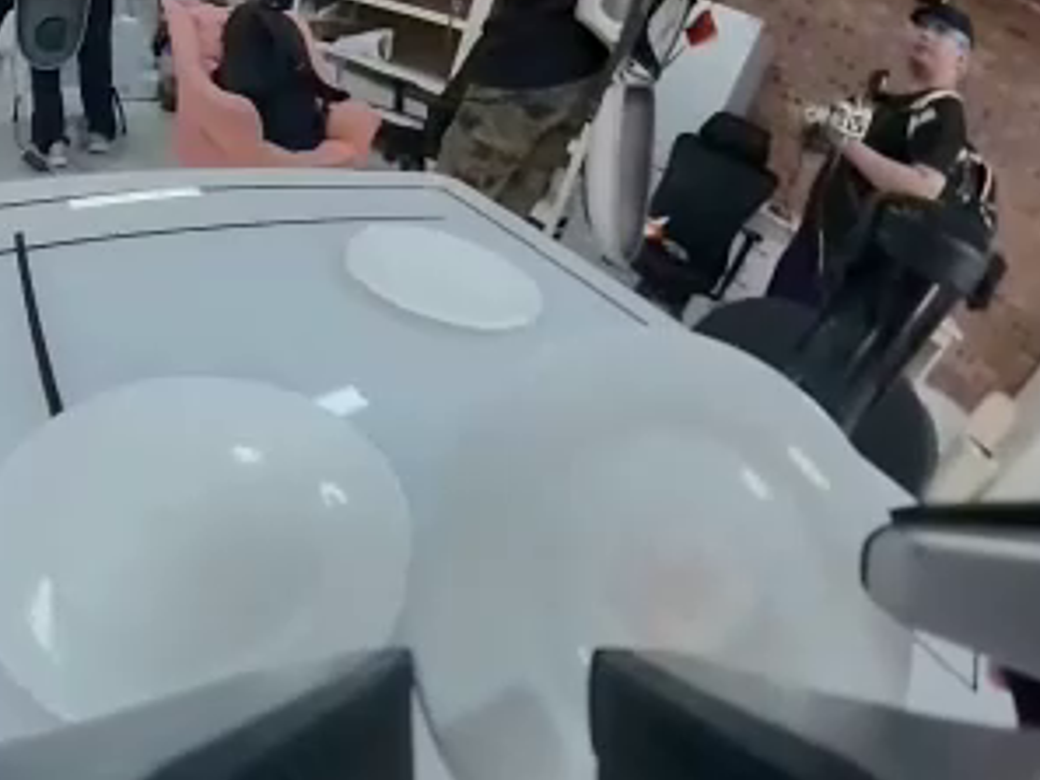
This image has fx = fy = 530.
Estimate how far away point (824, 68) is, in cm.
224.0
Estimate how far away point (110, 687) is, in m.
0.12
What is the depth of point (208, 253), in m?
0.32
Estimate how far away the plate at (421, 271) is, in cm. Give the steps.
Physical size: about 15.2 cm
Edge pixels: (350, 240), (536, 314)
Apparent size = sqrt((536 - 350)^2 + (314 - 240)^2) = 200 px
Depth = focal length * physical size / apparent size = 530 * 15.2 / 200 = 40.3 cm
